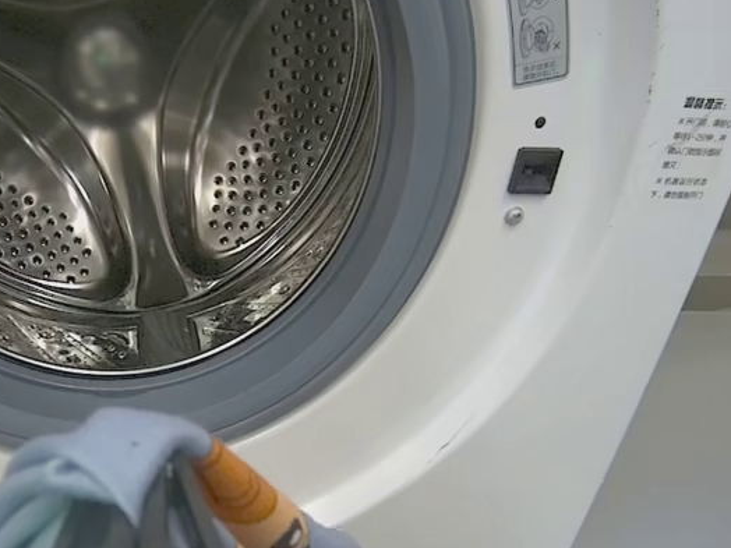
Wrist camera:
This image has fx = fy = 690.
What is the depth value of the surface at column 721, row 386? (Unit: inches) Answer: 45.6 inches
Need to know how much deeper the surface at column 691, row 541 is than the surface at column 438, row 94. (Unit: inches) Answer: 19.8 inches
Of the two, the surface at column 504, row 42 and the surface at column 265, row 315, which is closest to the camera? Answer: the surface at column 504, row 42
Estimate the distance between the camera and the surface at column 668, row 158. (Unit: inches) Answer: 14.2 inches
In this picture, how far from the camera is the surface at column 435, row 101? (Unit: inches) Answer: 13.0 inches
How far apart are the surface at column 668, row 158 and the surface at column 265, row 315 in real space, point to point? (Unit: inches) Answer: 8.1 inches
